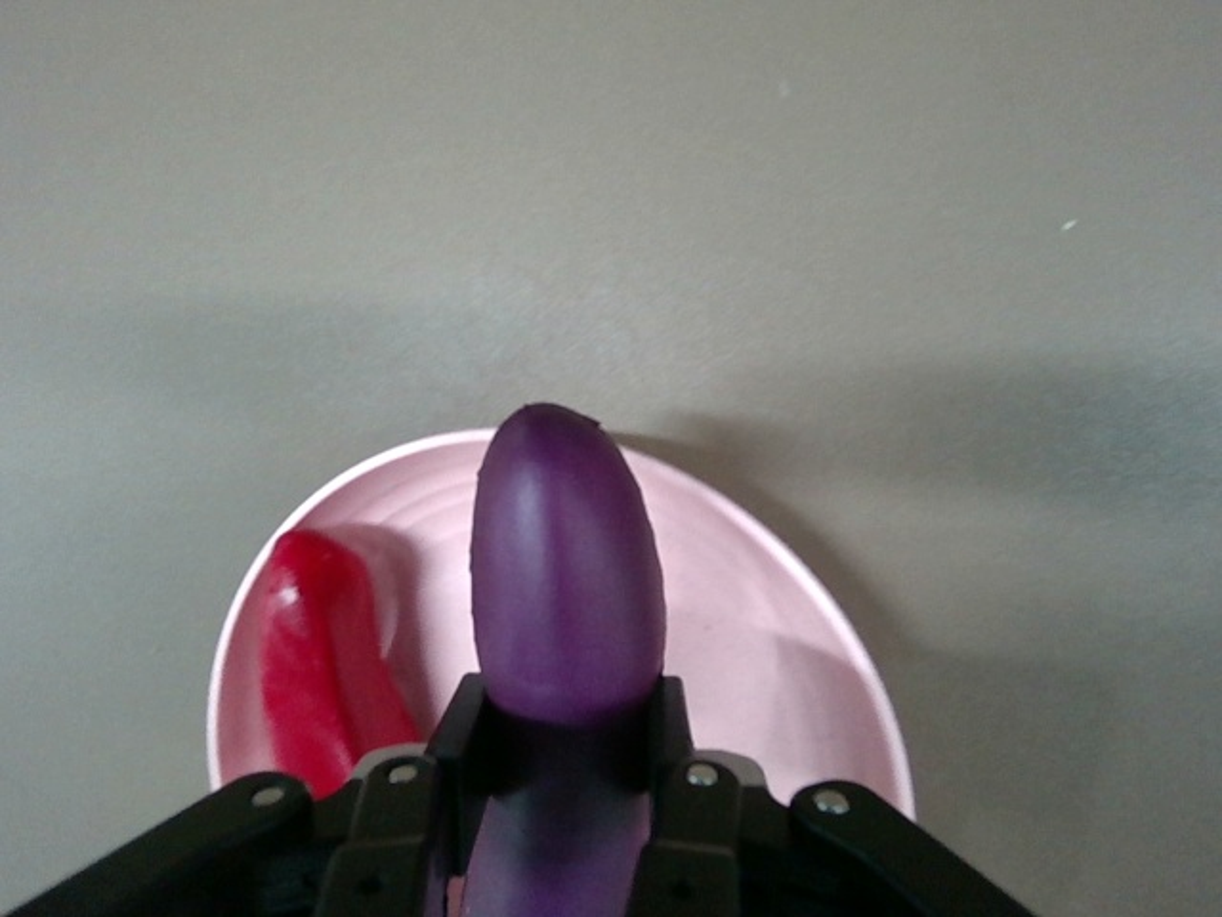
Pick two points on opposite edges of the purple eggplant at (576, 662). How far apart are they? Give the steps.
Real size ≈ 3.3 cm
Opposite edges: (480, 660), (662, 664)
Apparent size = √((662 − 480)² + (664 − 660)²) = 182 px
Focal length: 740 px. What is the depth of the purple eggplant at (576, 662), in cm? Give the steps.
Distance = focal length × real size / apparent size = 740 × 3.3 / 182 = 13.4 cm
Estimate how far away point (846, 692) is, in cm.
18.0
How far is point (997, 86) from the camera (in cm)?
17.5
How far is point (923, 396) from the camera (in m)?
0.19
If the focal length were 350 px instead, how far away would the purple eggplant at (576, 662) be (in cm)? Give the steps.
Distance = focal length × real size / apparent size = 350 × 3.3 / 182 = 6.3 cm
